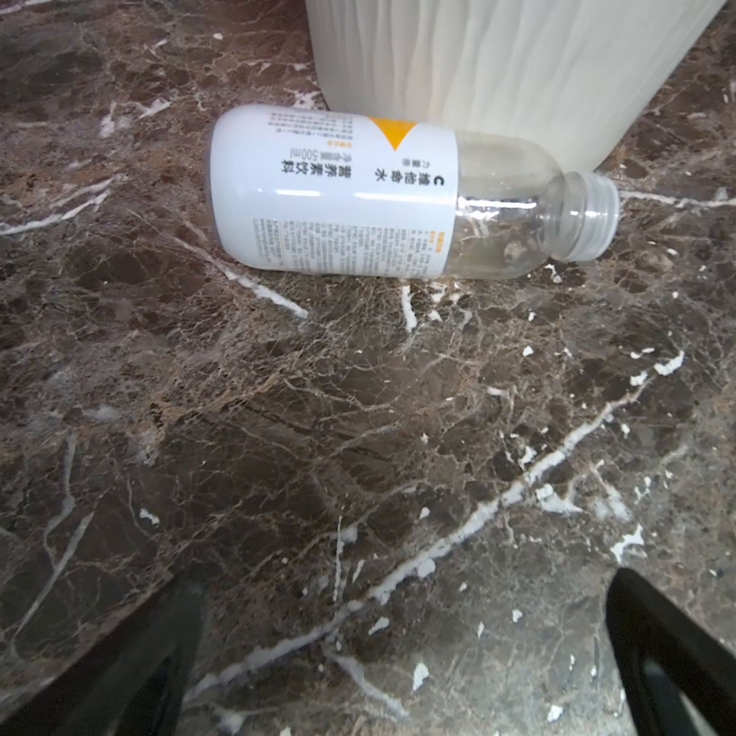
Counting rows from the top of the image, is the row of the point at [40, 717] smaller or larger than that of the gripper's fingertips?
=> larger
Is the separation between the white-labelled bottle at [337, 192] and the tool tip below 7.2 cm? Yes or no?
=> no
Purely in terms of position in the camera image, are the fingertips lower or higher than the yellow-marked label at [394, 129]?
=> lower
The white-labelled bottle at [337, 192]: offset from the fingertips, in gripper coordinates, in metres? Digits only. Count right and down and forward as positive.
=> (-0.024, -0.067, 0.117)
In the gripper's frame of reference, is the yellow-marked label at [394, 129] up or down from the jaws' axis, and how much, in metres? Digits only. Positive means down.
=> -0.089
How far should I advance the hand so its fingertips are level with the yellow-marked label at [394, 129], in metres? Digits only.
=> 0.134
